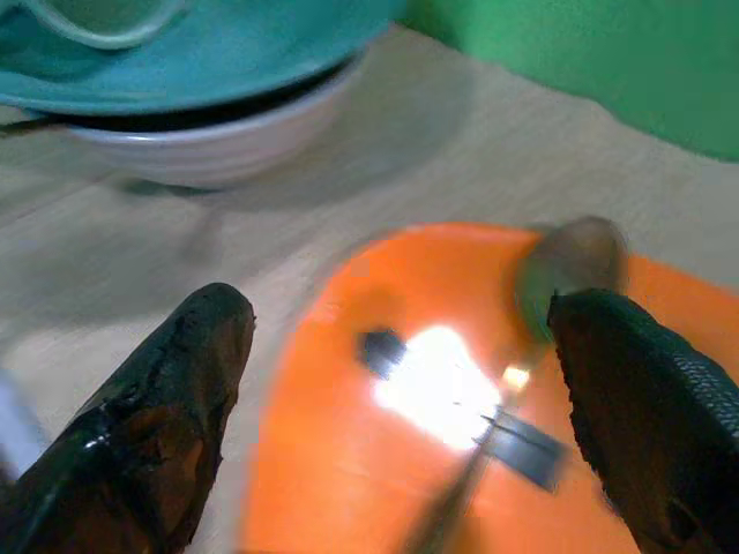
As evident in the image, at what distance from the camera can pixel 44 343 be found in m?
0.182

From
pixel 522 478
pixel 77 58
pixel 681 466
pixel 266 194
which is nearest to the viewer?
pixel 681 466

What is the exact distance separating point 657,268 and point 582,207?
45 millimetres

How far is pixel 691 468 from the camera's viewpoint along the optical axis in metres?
0.060

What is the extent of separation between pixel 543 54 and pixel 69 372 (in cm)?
27.0

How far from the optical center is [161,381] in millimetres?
65

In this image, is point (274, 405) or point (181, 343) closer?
point (181, 343)

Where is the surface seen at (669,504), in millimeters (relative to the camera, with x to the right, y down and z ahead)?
(41, 32, 64)

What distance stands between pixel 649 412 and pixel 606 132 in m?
0.244

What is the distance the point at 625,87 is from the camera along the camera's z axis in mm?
233

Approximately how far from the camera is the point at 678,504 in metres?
0.063

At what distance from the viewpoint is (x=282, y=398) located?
166 millimetres

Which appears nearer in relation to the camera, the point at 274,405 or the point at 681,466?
the point at 681,466

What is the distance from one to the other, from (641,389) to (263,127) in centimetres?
13.8

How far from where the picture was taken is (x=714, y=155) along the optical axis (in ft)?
0.735

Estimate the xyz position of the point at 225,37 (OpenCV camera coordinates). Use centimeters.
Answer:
(-6.5, -10.4, 20.7)

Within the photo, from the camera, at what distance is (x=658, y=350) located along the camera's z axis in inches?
2.72

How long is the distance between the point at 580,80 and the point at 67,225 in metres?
0.267

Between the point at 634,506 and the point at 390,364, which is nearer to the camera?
the point at 634,506

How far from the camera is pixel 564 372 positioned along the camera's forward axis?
3.70 inches

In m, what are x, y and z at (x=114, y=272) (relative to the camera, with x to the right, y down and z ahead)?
(-0.112, 0.001, 0.203)

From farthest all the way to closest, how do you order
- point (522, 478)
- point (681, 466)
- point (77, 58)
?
point (77, 58) > point (522, 478) > point (681, 466)

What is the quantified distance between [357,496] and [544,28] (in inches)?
9.51
